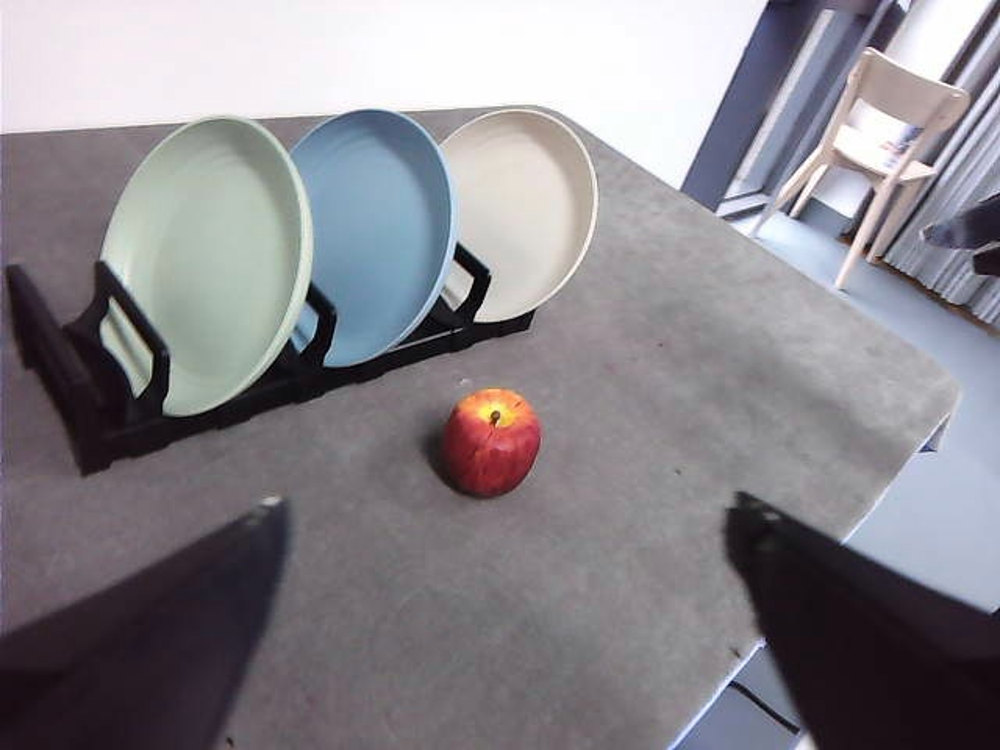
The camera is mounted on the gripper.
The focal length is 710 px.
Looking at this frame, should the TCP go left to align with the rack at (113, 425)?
Yes
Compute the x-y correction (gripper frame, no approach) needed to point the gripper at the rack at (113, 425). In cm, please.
Left 25.7 centimetres; down 11.9 centimetres
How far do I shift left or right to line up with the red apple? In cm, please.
Left 1.2 centimetres
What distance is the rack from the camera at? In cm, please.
46.0 centimetres
